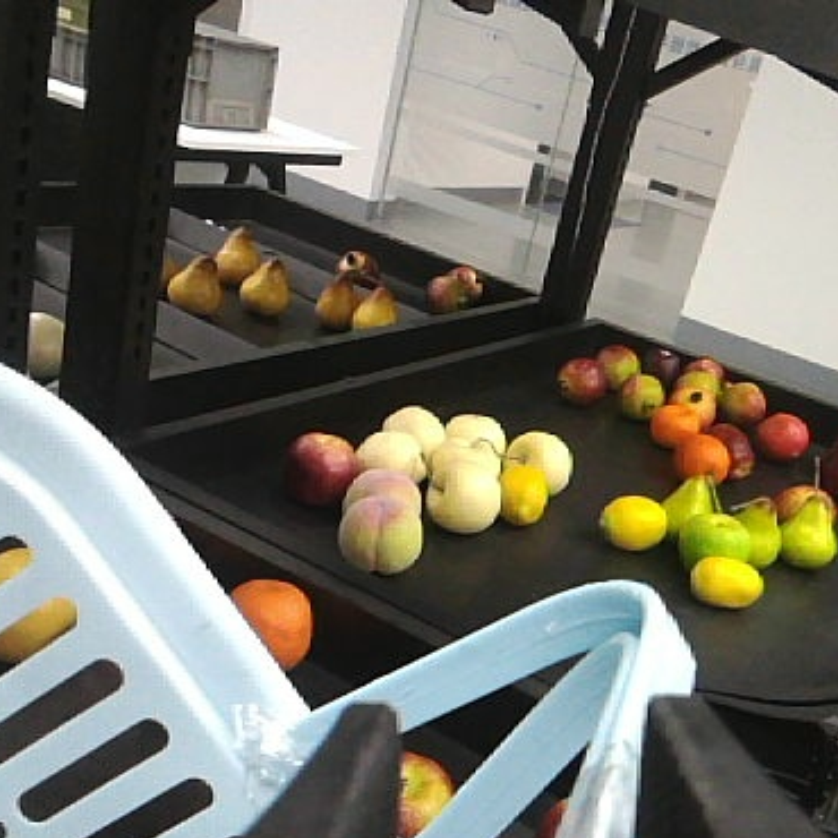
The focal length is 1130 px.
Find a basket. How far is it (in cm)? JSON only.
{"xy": [84, 768], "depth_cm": 31.2}
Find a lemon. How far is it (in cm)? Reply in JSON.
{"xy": [633, 519], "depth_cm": 129.7}
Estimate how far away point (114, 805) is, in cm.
29.2
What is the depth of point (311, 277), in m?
2.130
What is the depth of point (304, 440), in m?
1.218
